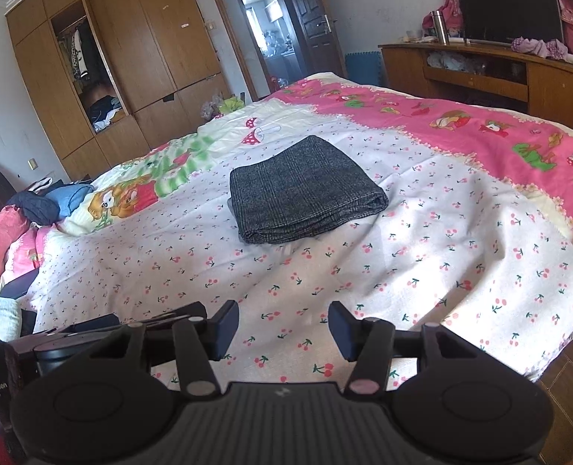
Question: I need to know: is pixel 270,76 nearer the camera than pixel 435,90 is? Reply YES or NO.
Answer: NO

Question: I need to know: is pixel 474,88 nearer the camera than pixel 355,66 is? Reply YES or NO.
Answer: YES

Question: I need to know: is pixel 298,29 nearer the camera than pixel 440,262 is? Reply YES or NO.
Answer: NO

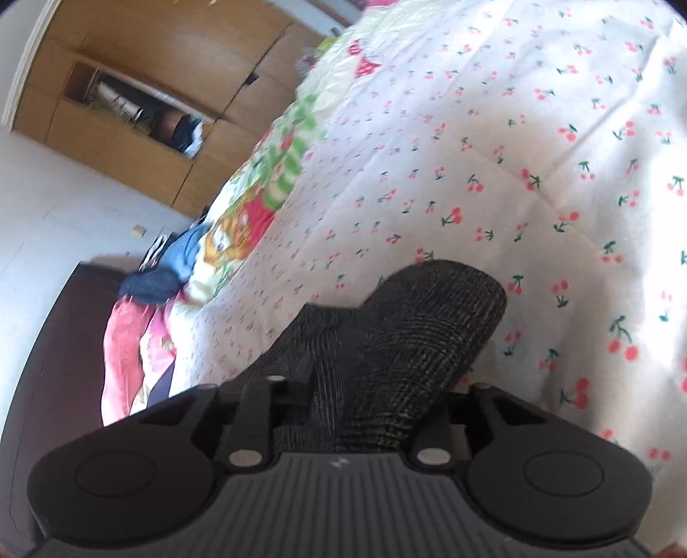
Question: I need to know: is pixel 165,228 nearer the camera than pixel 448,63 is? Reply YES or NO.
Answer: NO

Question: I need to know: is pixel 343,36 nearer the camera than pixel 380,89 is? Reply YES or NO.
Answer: NO

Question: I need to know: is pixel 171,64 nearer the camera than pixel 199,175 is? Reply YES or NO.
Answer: YES

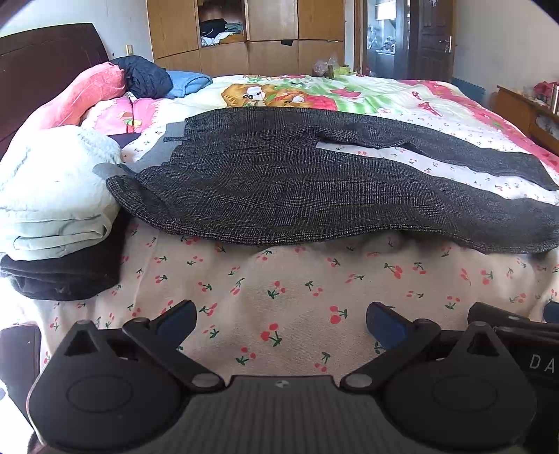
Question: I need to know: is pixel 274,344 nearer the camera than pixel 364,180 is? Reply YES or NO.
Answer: YES

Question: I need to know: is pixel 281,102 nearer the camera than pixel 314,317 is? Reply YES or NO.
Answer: NO

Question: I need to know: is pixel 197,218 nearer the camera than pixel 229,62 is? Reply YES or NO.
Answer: YES

